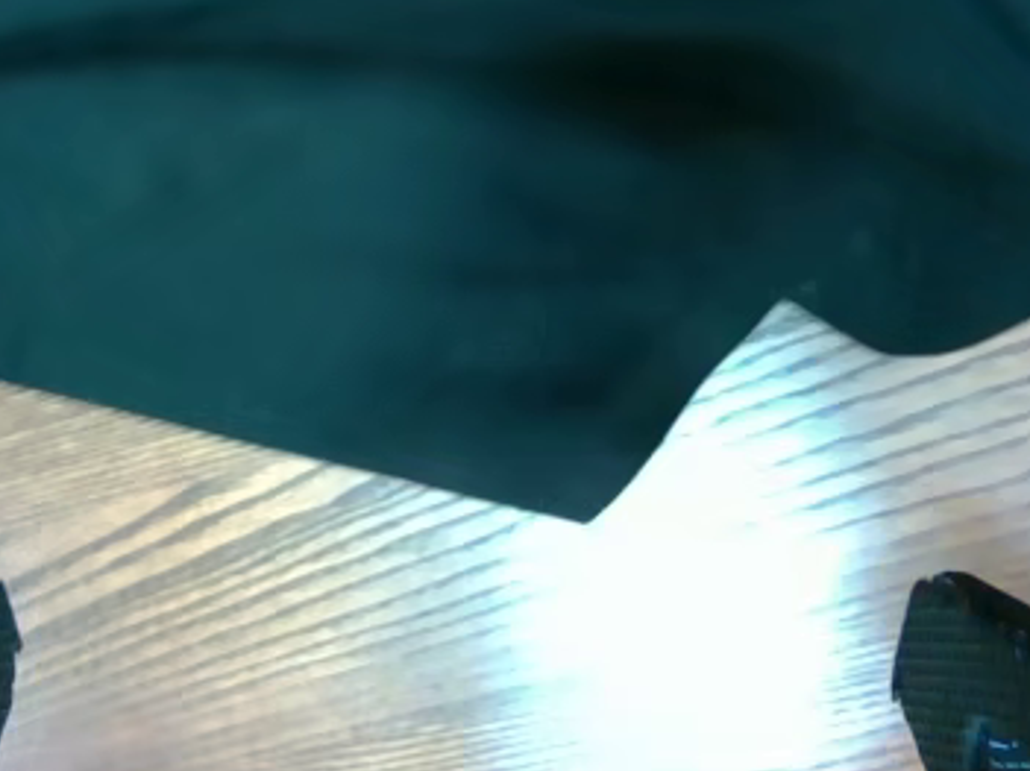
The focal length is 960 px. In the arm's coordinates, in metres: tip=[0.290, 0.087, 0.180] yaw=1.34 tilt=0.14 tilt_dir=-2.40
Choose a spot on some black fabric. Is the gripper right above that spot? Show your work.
Black fabric: pixel (297, 98)
Spot straight below the gripper: (536, 176)
Gap right in the image: about -0.067 m
Gap up in the image: about 0.019 m
Image right, in the arm's axes = (cos(yaw), sin(yaw)) = (cos(1.34), sin(1.34)) = (0.229, 0.973)
Image up, in the arm's axes = (-sin(yaw), cos(yaw)) = (-0.973, 0.229)
Move = gap right * image right + gap up * image up = -0.067 * (0.229, 0.973) + 0.019 * (-0.973, 0.229) = (-0.034, -0.061) m
Goal = tip + move = (0.290, 0.087) + (-0.034, -0.061) = (0.256, 0.026) m
Distance to move = sqrt((-0.034)^2 + (-0.061)^2) = 0.070 m
Lined up (within 0.02 m)? 0.070 >= 0.02, so no
